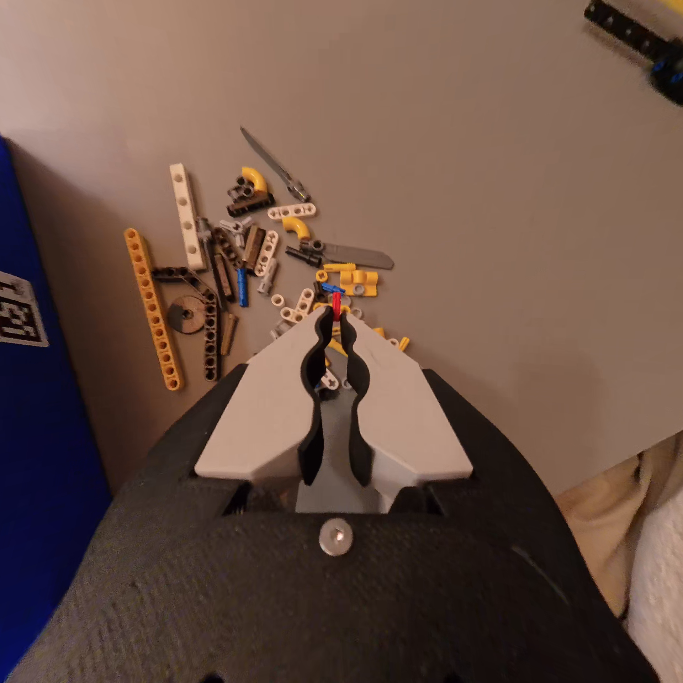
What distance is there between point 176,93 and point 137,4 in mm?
73

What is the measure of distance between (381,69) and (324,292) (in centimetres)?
17.4

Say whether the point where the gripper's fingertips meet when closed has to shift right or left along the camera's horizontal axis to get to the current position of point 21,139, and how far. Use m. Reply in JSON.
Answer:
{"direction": "left", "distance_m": 0.208}

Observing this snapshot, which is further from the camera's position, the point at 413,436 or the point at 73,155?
the point at 73,155

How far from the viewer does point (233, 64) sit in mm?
203

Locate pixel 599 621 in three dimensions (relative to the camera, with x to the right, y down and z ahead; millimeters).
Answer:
(40, 43, 44)

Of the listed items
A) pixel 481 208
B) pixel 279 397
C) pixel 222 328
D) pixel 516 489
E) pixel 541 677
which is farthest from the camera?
pixel 481 208

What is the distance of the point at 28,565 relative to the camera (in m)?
0.11

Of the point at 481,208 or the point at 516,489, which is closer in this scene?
the point at 516,489

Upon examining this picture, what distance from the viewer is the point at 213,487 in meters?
0.06

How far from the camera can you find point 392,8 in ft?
0.71

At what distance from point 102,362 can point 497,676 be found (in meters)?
0.22

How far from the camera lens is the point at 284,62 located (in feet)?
0.67

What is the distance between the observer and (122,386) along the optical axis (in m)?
0.17

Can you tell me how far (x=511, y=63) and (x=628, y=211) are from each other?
0.466 feet

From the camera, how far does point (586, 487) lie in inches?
7.90

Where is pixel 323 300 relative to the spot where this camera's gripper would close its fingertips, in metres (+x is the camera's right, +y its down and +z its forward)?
(-0.012, -0.012, 0.032)

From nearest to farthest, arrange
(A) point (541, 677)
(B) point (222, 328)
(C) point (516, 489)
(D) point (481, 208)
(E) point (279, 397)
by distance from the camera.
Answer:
(A) point (541, 677) < (C) point (516, 489) < (E) point (279, 397) < (B) point (222, 328) < (D) point (481, 208)

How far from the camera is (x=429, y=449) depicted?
0.07 metres

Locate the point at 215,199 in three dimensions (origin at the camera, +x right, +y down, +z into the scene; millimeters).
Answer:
(-84, -95, 191)

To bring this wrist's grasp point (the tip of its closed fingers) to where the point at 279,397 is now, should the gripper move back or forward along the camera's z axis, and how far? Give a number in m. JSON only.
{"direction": "back", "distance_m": 0.069}

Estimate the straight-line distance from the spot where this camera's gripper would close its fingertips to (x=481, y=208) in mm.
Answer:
138

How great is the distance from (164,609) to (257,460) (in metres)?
0.03

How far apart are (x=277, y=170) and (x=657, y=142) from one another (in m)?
0.29

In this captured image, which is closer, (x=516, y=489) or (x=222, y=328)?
(x=516, y=489)

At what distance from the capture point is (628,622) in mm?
196

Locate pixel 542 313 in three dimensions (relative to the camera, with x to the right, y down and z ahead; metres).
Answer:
(0.139, -0.019, 0.199)
